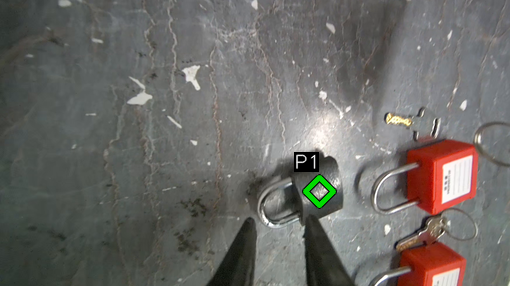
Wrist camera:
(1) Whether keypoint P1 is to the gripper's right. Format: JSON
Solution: {"estimate": true}
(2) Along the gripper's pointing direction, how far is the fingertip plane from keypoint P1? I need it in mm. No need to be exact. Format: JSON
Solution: {"estimate_mm": 21}
